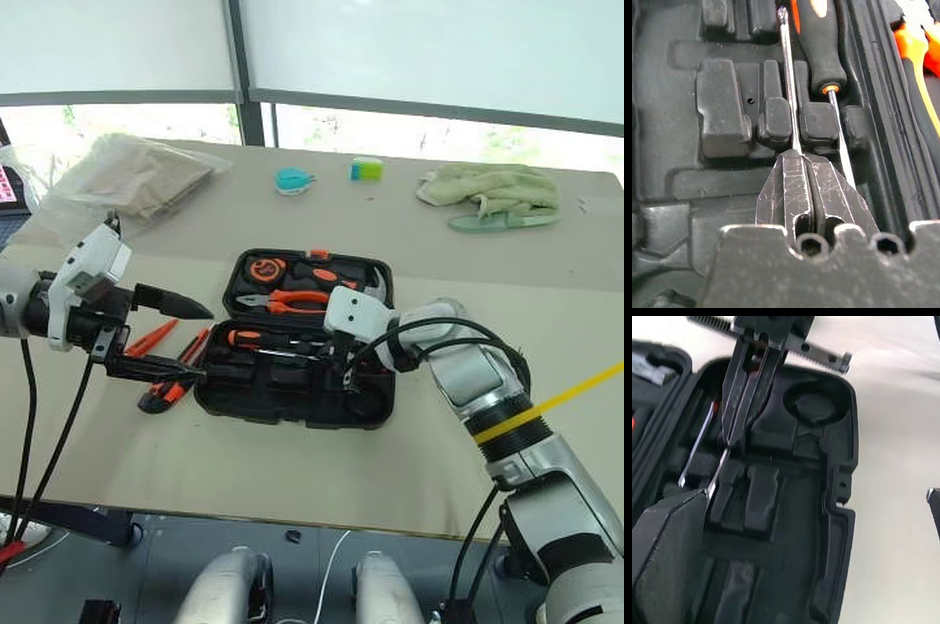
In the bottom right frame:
Between the point at (685,484) and the point at (922,471), the one that lies farther from the camera is the point at (922,471).
In this photo, of the point at (778,569) and the point at (854,456), the more distant one is the point at (854,456).
The point at (833,466) has a depth from the camera of 9.4 in.
In camera coordinates, the point at (776,339) has a depth of 8.8 in.
As far as I can tell, the point at (665,621) is 2.7 in from the camera.
